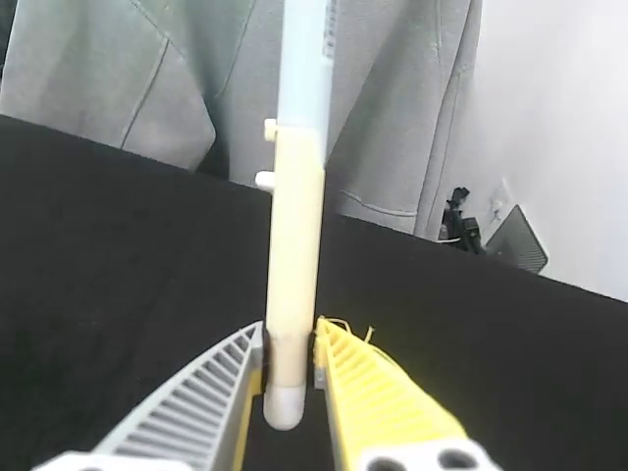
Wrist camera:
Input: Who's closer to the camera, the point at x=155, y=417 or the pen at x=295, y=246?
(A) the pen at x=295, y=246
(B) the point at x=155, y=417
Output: (B) the point at x=155, y=417
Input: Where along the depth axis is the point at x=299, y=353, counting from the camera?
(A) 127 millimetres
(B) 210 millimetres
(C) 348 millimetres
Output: (A) 127 millimetres
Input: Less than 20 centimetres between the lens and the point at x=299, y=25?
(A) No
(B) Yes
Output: (B) Yes
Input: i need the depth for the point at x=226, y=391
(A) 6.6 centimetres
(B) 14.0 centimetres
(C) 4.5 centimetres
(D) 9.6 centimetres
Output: (D) 9.6 centimetres
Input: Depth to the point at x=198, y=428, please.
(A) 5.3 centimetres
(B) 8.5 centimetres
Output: (B) 8.5 centimetres
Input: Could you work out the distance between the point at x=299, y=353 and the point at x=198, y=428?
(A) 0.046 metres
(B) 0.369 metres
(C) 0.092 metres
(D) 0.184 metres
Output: (A) 0.046 metres
